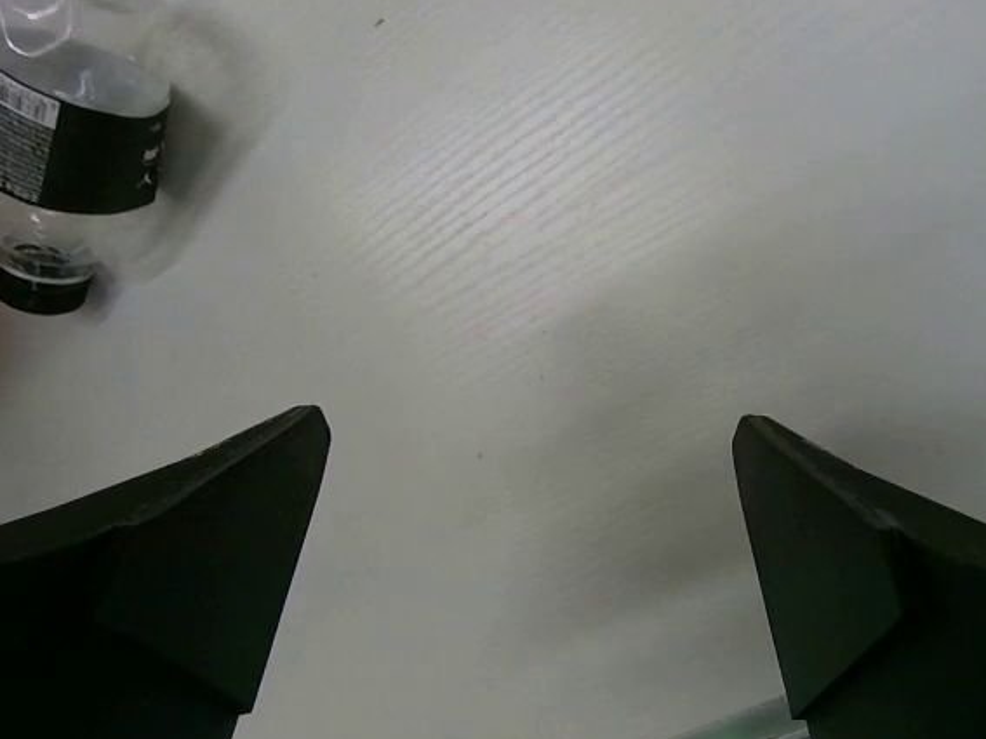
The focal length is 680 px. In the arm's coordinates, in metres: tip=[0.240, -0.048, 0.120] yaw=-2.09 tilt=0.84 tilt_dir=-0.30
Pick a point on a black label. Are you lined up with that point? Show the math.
Black label: pixel (75, 160)
Where the gripper would land if lowered vertically: (609, 378)
Gap right in the image ≈ -0.181 m
Gap up in the image ≈ 0.076 m
Image right, in the arm's axes = (cos(yaw), sin(yaw)) = (cos(-2.09), sin(-2.09)) = (-0.496, -0.868)
Image up, in the arm's axes = (-sin(yaw), cos(yaw)) = (0.868, -0.496)
Move = gap right × image right + gap up × image up = -0.181 × (-0.496, -0.868) + 0.076 × (0.868, -0.496) = (0.156, 0.119) m
Target = tip + move = (0.240, -0.048) + (0.156, 0.119) = (0.396, 0.071) m
Length of the move = √(0.156² + 0.119²) = 0.196 m
Lined up (within 0.02 m)? 0.196 ≥ 0.02, so no
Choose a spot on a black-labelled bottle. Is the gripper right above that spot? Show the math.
Black-labelled bottle: pixel (82, 105)
Where the gripper would land if lowered vertically: (609, 378)
Gap right in the image ≈ -0.171 m
Gap up in the image ≈ 0.094 m
Image right, in the arm's axes = (cos(yaw), sin(yaw)) = (cos(-2.09), sin(-2.09)) = (-0.496, -0.868)
Image up, in the arm's axes = (-sin(yaw), cos(yaw)) = (0.868, -0.496)
Move = gap right × image right + gap up × image up = -0.171 × (-0.496, -0.868) + 0.094 × (0.868, -0.496) = (0.166, 0.102) m
Target = tip + move = (0.240, -0.048) + (0.166, 0.102) = (0.406, 0.054) m
Length of the move = √(0.166² + 0.102²) = 0.195 m
Lined up (within 0.02 m)? 0.195 ≥ 0.02, so no
